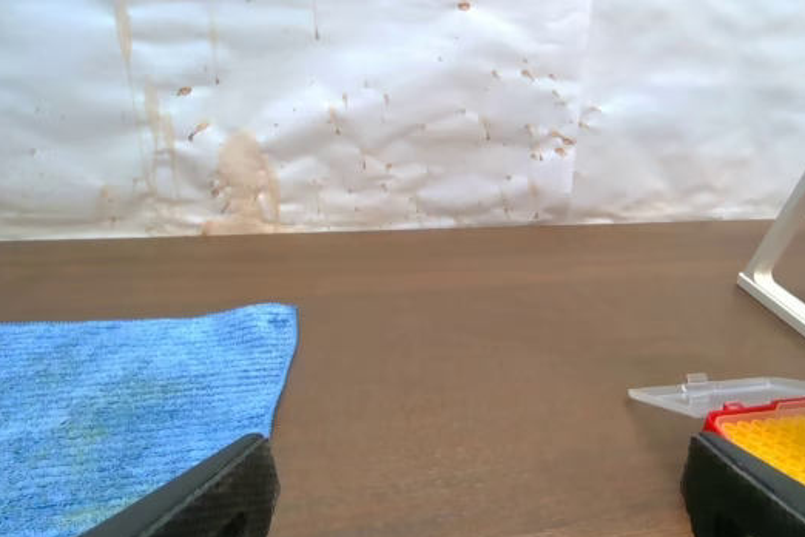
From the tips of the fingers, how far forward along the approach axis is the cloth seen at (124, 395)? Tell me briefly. Close to 7.2 inches.
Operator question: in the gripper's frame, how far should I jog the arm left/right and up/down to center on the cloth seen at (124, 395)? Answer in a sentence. Shift 9.8 inches to the left and 5.9 inches down.
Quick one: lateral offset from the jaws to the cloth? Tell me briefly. 9.8 inches to the left.
